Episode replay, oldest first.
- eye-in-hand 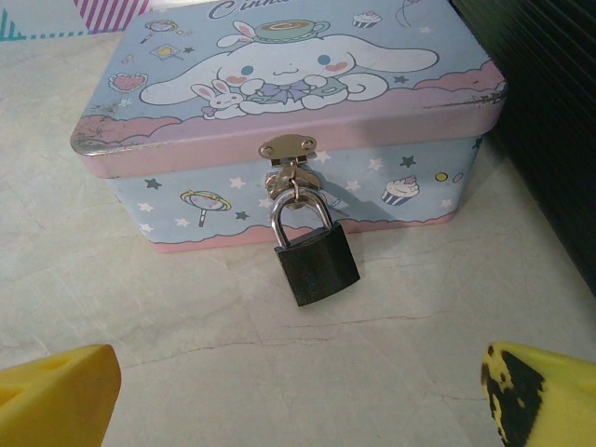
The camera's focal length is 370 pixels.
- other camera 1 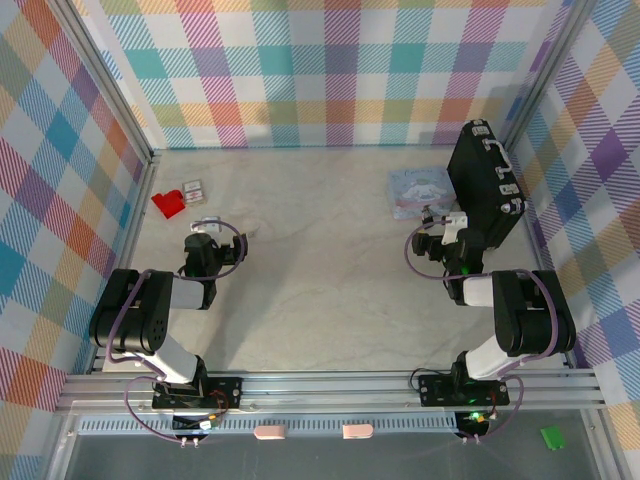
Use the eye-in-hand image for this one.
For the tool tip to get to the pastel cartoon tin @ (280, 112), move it 1 cm to the left, 5 cm up and 8 cm forward.
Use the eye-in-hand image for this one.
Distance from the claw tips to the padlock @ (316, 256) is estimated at 7 cm.
